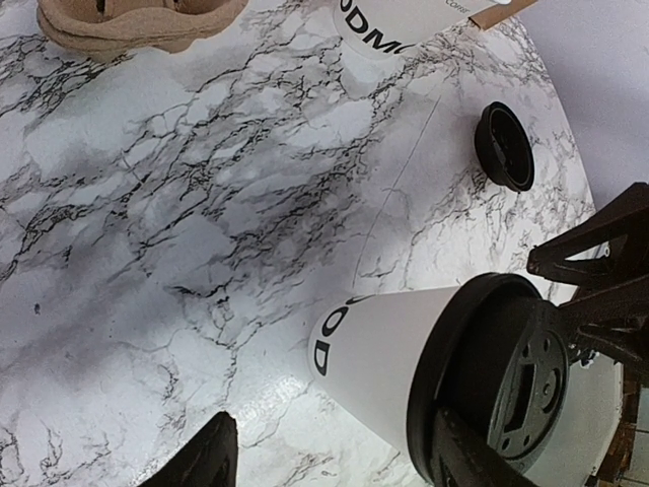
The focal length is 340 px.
(1) What's the depth of the loose black lid seen at (505, 145) in this frame, in cm? Just the number.
Solution: 30.6
(2) Which of the two, the lidless cup seen at (390, 21) or the takeout coffee seen at (386, 355), is further from the camera?
Solution: lidless cup
(3) Checking: how far is pixel (342, 182) from my camera right now, in cm? Just the number.
Solution: 21.2
(4) For the log: distance between the lidless cup seen at (390, 21) and the takeout coffee seen at (386, 355), in cm? Just the number.
Solution: 19.9
